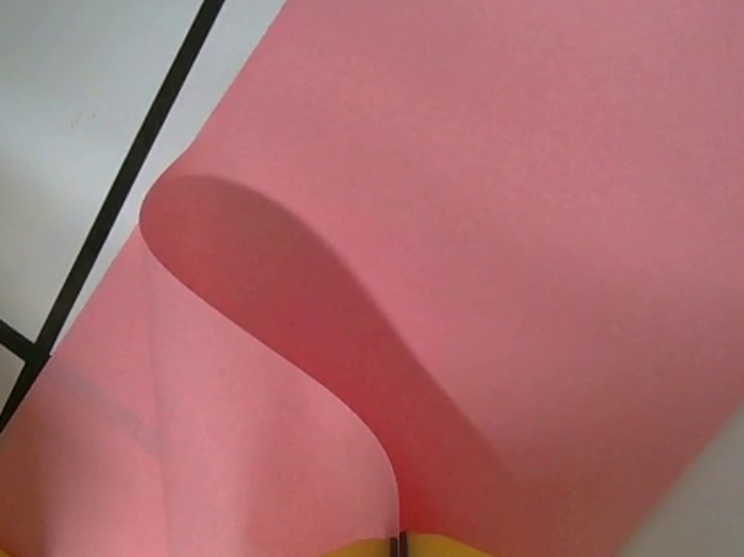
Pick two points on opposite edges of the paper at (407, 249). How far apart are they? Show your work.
Actual size ≈ 9.3 cm
Endpoints: (226, 98), (675, 475)
Apparent size = √((675 - 226)² + (475 - 98)²) = 586 px
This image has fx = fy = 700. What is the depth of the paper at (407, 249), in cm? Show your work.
Distance = focal length × actual size / apparent size = 700 × 9.3 / 586 = 11.1 cm
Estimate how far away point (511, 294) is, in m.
0.10
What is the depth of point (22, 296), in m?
0.13
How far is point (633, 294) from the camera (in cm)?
10.0
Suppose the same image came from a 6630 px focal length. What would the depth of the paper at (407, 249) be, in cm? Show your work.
Distance = focal length × actual size / apparent size = 6630 × 9.3 / 586 = 105.2 cm
